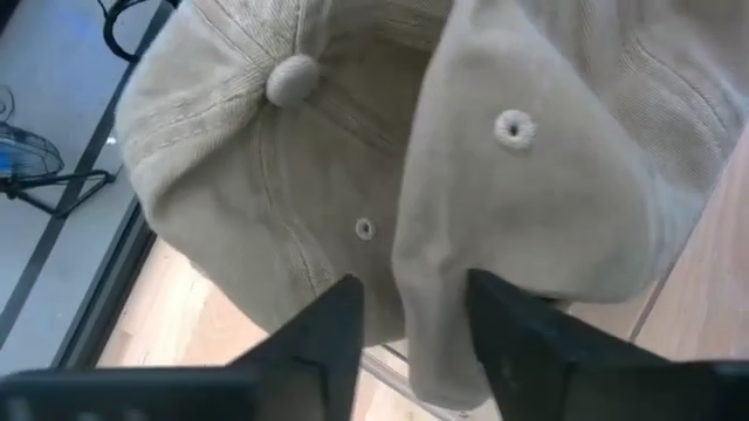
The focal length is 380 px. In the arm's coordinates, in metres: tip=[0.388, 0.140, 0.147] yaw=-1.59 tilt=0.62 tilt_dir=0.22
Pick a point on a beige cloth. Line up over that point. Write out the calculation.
Beige cloth: pixel (576, 122)
Spot straight below the gripper: (412, 280)
Error right in the image ≈ 0.041 m
Error up in the image ≈ 0.034 m
Image right, in the arm's axes = (cos(yaw), sin(yaw)) = (cos(-1.59), sin(-1.59)) = (-0.019, -1.000)
Image up, in the arm's axes = (-sin(yaw), cos(yaw)) = (1.000, -0.019)
Move = error right · image right + error up · image up = 0.041 · (-0.019, -1.000) + 0.034 · (1.000, -0.019) = (0.033, -0.042) m
New position = tip + move = (0.388, 0.140) + (0.033, -0.042) = (0.421, 0.098) m
Distance to move = √(0.033² + (-0.042)²) = 0.053 m
Lined up to begin with (within 0.02 m)? 0.053 ≥ 0.02, so no
